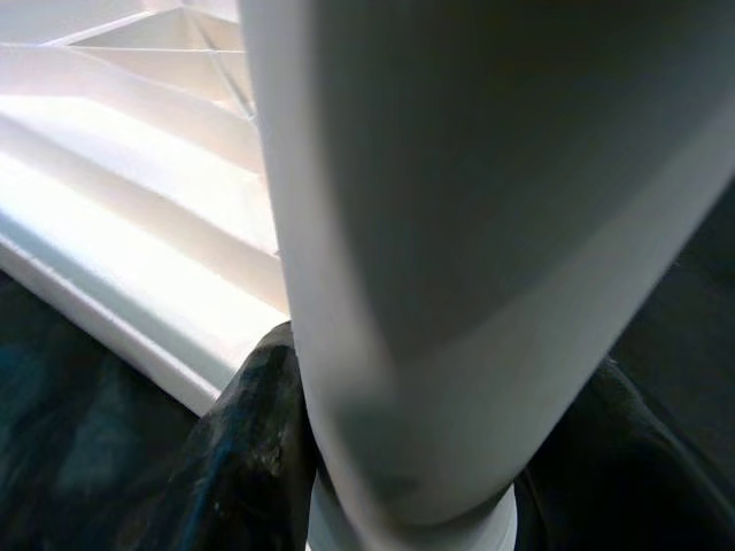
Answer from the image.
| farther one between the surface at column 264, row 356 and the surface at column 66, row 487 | the surface at column 66, row 487 |
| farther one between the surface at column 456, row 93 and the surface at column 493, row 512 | the surface at column 493, row 512 |
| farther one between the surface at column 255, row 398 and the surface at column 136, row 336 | the surface at column 136, row 336 |
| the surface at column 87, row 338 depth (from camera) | 15.0cm |
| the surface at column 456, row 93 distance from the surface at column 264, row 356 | 4.7cm |
